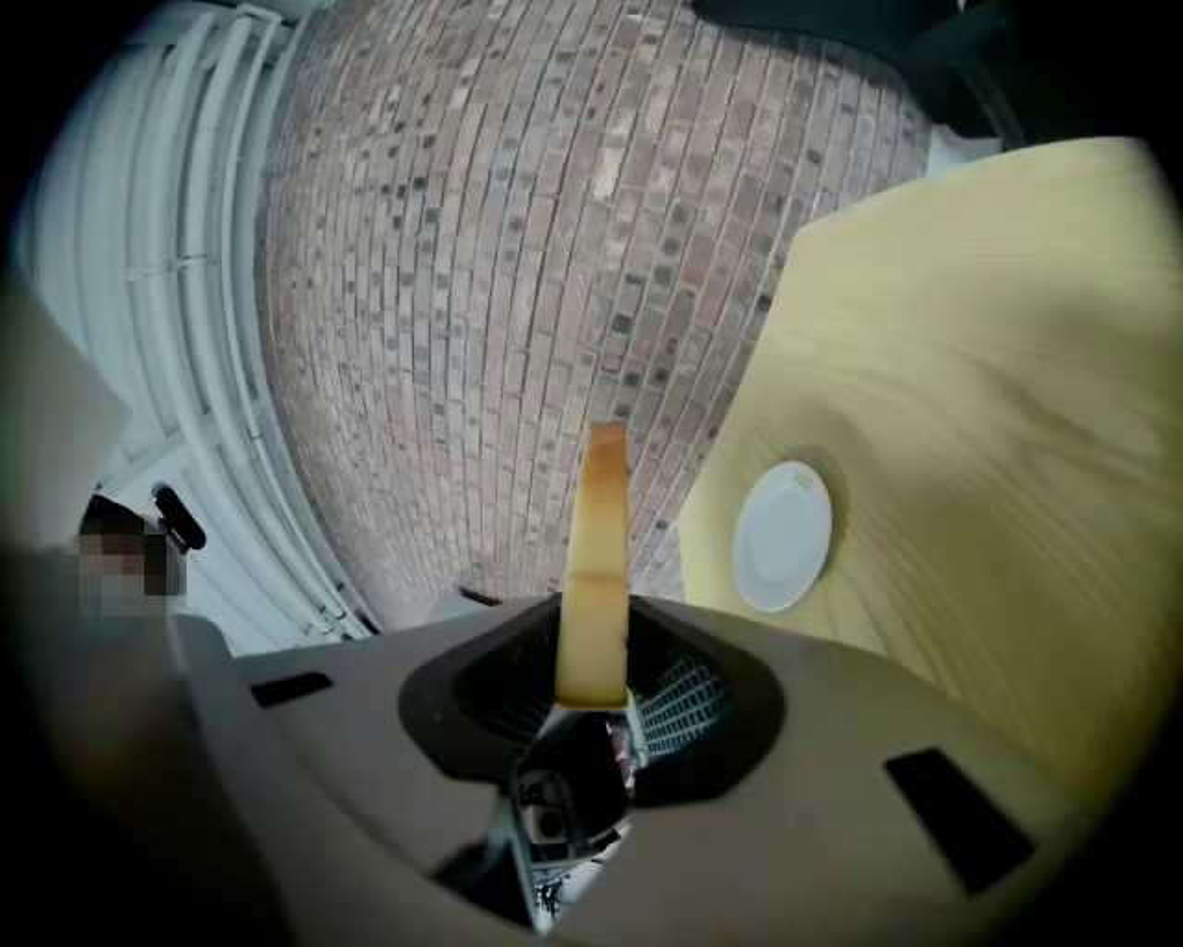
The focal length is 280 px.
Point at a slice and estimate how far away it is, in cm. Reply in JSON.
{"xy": [594, 622], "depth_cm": 8.8}
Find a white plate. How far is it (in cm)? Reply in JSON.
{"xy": [782, 531], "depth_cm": 25.8}
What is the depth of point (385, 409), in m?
0.855
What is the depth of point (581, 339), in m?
0.650
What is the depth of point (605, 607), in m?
0.091
